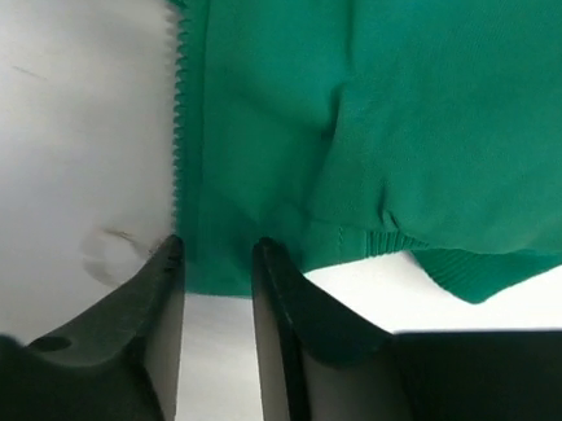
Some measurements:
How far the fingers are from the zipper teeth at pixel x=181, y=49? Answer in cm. 5.7 cm.
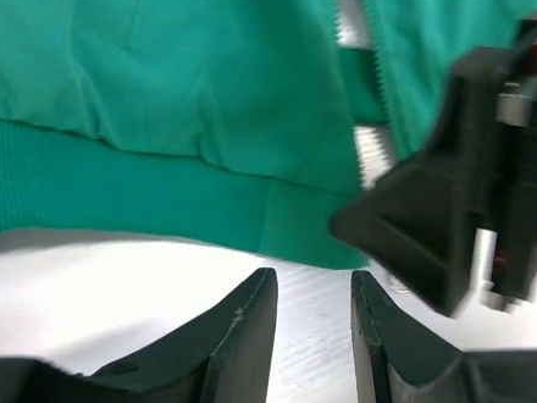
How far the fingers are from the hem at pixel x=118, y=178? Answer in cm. 10.2 cm.
